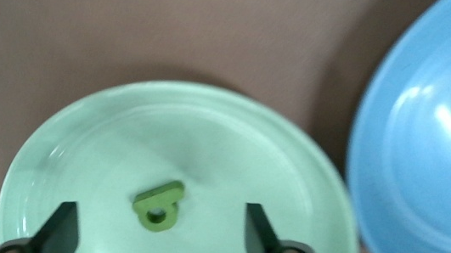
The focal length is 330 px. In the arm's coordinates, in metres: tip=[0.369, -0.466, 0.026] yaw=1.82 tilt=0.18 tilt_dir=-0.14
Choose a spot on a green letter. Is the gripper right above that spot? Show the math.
Green letter: pixel (158, 204)
Spot straight below the gripper: (166, 199)
Error right in the image ≈ -0.005 m
Error up in the image ≈ -0.004 m
Image right, in the arm's axes = (cos(yaw), sin(yaw)) = (cos(1.82), sin(1.82)) = (-0.247, 0.969)
Image up, in the arm's axes = (-sin(yaw), cos(yaw)) = (-0.969, -0.247)
Move = error right · image right + error up · image up = -0.005 · (-0.247, 0.969) + (-0.004) · (-0.969, -0.247) = (0.005, -0.004) m
Goal = tip + move = (0.369, -0.466) + (0.005, -0.004) = (0.374, -0.470) m
Length of the move = √(0.005² + (-0.004)²) = 0.006 m
Lined up (within 0.02 m)? 0.006 < 0.02, so yes
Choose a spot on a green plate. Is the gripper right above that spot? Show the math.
Green plate: pixel (78, 139)
Spot straight below the gripper: (166, 199)
Error right in the image ≈ -0.050 m
Error up in the image ≈ 0.034 m
Image right, in the arm's axes = (cos(yaw), sin(yaw)) = (cos(1.82), sin(1.82)) = (-0.247, 0.969)
Image up, in the arm's axes = (-sin(yaw), cos(yaw)) = (-0.969, -0.247)
Move = error right · image right + error up · image up = -0.050 · (-0.247, 0.969) + 0.034 · (-0.969, -0.247) = (-0.021, -0.057) m
Goal = tip + move = (0.369, -0.466) + (-0.021, -0.057) = (0.348, -0.523) m
Length of the move = √((-0.021)² + (-0.057)²) = 0.061 m
Lined up (within 0.02 m)? 0.061 ≥ 0.02, so no
